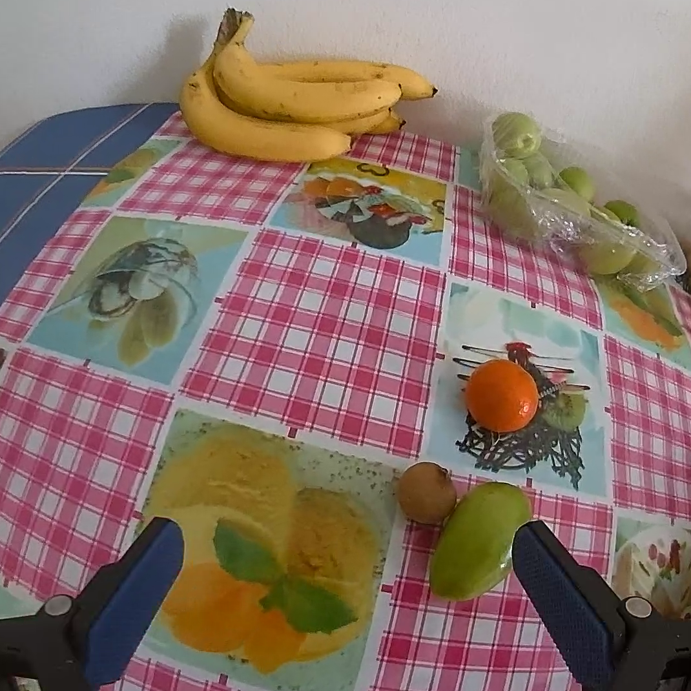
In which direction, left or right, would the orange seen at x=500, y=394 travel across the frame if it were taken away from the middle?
Right.
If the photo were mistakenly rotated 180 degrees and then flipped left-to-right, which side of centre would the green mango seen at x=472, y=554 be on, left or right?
Right.
